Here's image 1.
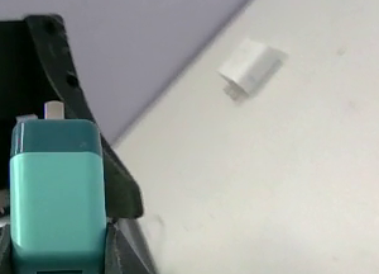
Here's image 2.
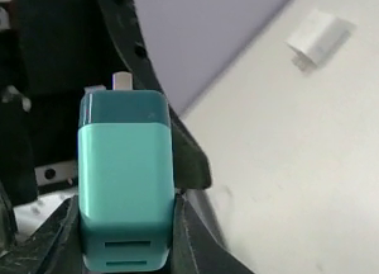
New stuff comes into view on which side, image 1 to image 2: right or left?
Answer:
Left
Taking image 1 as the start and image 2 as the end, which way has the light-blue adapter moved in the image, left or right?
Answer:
Right
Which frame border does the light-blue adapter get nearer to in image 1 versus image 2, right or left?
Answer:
Left
